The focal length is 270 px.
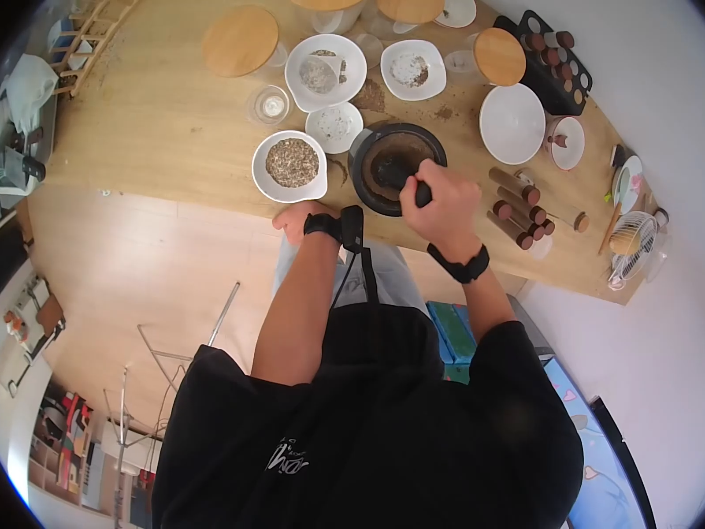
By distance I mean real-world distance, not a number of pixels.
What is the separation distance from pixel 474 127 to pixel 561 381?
167.5cm

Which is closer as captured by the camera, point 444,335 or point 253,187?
point 253,187

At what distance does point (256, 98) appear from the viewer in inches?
13.72

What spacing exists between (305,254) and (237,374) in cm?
19.7

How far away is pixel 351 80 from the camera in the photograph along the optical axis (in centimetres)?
33.7

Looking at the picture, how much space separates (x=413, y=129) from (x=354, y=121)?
10.5 centimetres

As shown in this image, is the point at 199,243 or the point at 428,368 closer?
the point at 428,368

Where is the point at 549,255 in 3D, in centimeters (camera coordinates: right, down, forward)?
(57.0, -2.7, 63.7)

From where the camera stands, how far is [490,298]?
14.10 inches

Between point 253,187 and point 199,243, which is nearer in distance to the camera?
point 253,187

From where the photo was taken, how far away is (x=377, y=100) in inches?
14.61

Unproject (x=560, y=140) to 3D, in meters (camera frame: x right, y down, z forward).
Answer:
(0.430, -0.260, 0.395)

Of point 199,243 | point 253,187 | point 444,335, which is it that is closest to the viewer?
point 253,187

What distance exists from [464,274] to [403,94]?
0.292 metres

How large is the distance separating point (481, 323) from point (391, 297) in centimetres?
21.3

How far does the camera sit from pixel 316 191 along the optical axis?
0.403m

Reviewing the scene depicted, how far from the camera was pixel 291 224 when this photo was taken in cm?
45.8

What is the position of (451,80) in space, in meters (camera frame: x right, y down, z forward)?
(0.163, -0.312, 0.357)

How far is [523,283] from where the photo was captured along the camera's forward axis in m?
1.816

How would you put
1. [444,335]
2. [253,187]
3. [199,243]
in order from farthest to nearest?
[444,335], [199,243], [253,187]

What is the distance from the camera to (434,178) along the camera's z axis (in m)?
0.287

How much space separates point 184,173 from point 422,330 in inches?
20.89

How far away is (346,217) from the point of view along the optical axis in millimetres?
414
